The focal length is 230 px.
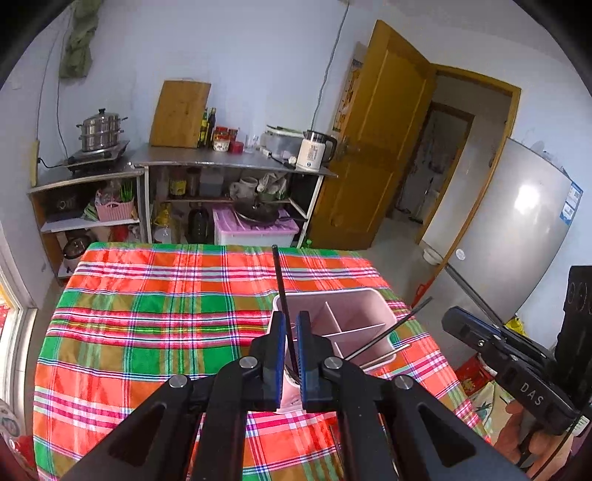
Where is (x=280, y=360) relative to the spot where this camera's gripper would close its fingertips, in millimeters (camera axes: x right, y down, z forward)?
(-5, 5, -48)

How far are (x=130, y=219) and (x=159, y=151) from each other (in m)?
0.409

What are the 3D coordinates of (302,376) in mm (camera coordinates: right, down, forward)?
(3, 42, 74)

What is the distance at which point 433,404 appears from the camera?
0.168ft

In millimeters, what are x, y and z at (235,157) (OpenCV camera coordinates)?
(-332, -581, 1184)

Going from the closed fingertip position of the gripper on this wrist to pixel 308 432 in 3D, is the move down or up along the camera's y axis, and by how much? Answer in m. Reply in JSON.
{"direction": "down", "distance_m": 0.196}

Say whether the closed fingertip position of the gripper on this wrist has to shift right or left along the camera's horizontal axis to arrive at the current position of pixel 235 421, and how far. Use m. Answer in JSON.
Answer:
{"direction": "left", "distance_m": 0.017}

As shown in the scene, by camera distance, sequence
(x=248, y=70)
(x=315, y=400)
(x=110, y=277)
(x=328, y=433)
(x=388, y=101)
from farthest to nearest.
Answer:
(x=388, y=101) → (x=248, y=70) → (x=110, y=277) → (x=328, y=433) → (x=315, y=400)

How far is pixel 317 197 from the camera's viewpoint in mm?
1524

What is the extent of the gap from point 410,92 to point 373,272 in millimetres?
1626

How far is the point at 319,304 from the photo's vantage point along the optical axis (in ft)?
0.885

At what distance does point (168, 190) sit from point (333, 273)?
1219 mm

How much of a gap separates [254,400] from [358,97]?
1.608 meters

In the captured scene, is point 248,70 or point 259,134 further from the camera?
point 259,134

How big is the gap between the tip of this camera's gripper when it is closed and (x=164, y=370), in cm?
24.1

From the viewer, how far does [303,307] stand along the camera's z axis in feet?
0.858

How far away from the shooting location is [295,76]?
48.07 inches

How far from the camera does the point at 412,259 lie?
2.401m

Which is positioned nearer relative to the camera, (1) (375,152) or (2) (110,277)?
(2) (110,277)

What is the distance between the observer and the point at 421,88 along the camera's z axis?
1.240 meters

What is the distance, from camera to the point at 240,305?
0.376 meters

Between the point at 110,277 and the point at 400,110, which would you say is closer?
the point at 110,277

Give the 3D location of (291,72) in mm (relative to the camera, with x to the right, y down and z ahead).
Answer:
(-17, -1295, 1186)

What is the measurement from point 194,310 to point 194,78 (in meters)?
1.435

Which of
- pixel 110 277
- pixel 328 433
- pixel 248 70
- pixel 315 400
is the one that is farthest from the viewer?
pixel 248 70

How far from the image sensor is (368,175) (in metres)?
1.620

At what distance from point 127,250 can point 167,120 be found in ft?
3.669
